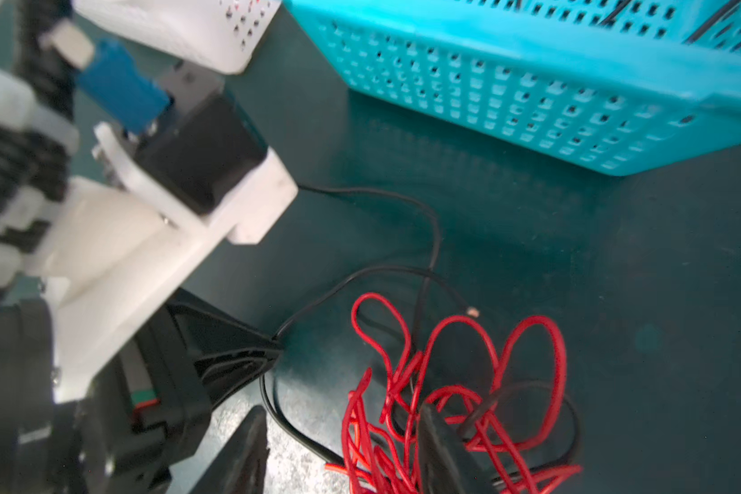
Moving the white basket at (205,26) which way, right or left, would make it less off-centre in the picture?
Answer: right
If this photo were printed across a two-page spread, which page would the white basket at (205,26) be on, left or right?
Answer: left
